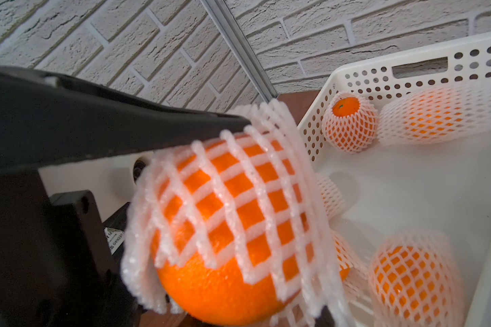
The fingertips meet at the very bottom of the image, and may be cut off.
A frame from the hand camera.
Is the bare orange located at (217, 297) positioned to the left or right of the gripper in this frame? left
Per the end effector's camera, does it need to go up or down to point at the bare orange located at (217, 297)? up
